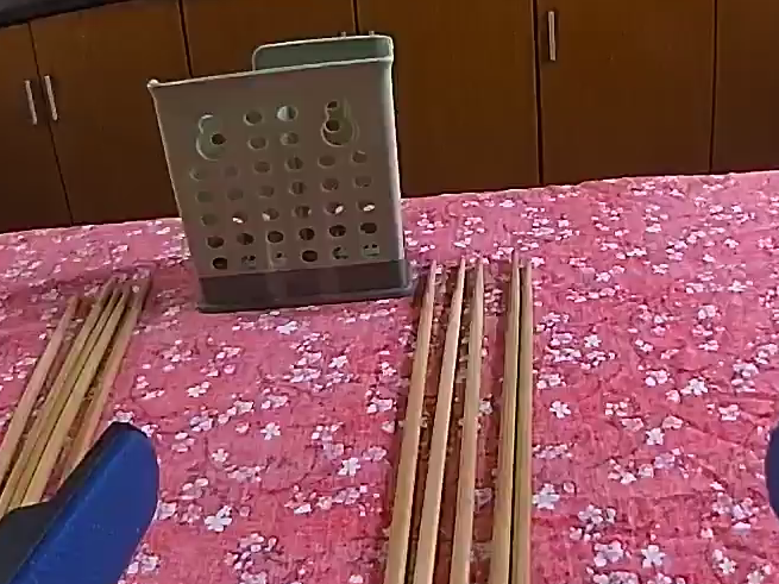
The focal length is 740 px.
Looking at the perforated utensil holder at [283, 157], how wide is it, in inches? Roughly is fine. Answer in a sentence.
The physical width of the perforated utensil holder at [283, 157] comes out to 5 inches.
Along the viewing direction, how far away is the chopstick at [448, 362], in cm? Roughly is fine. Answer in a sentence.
Measured from the camera, the chopstick at [448, 362] is 36 centimeters away.
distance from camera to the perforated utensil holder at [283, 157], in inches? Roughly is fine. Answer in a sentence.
Relative to the camera, the perforated utensil holder at [283, 157] sits at a depth of 15 inches.
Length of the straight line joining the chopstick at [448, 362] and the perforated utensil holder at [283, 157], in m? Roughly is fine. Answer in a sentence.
Going straight from the chopstick at [448, 362] to the perforated utensil holder at [283, 157] covers 0.14 meters.
